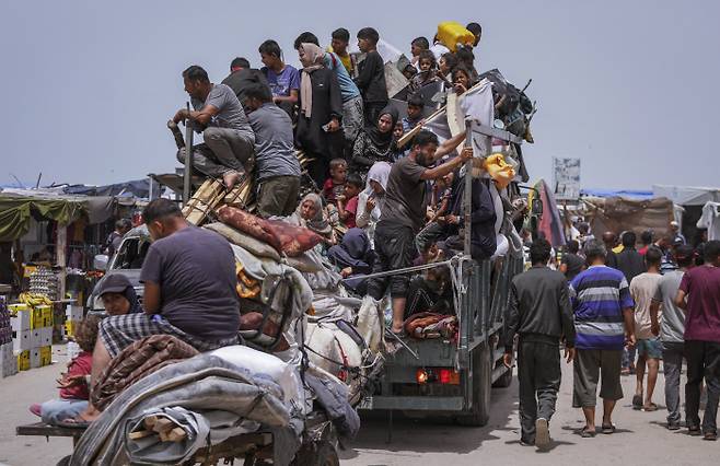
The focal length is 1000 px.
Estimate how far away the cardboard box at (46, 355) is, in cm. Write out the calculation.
Edges: (46, 345), (46, 365)
Actual size ≈ 34.3 cm
Apparent size = 365 − 345 = 20 px
Depth = focal length × actual size / apparent size = 1000 × 34.3 / 20 = 1715.0 cm
